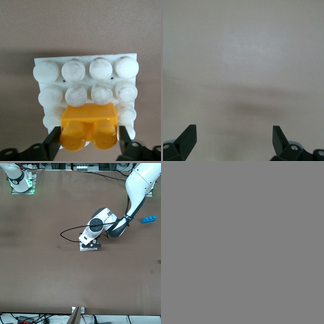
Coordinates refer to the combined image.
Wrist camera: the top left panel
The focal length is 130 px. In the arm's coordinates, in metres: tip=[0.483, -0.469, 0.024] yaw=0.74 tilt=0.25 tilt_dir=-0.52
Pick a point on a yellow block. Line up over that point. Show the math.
Yellow block: pixel (89, 117)
Spot straight below the gripper: (90, 131)
Offset right in the image ≈ 0.000 m
Offset up in the image ≈ 0.031 m
Image right, in the arm's axes = (cos(yaw), sin(yaw)) = (cos(0.74), sin(0.74)) = (0.738, 0.674)
Image up, in the arm's axes = (-sin(yaw), cos(yaw)) = (-0.674, 0.738)
Move = offset right × image right + offset up × image up = 0.000 × (0.738, 0.674) + 0.031 × (-0.674, 0.738) = (-0.021, 0.023) m
New position = tip + move = (0.483, -0.469) + (-0.021, 0.023) = (0.462, -0.446) m
Distance to move = √((-0.021)² + 0.023²) = 0.031 m
Already lined up (within 0.02 m)? 0.031 ≥ 0.02, so no
